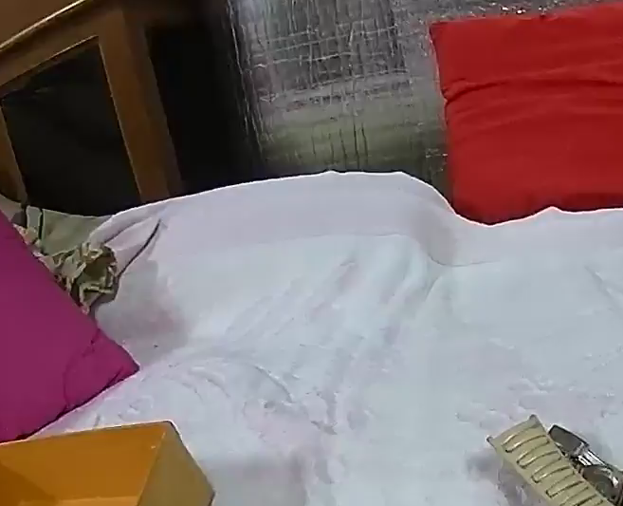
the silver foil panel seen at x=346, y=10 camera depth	39 inches
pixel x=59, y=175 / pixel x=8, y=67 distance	9 inches
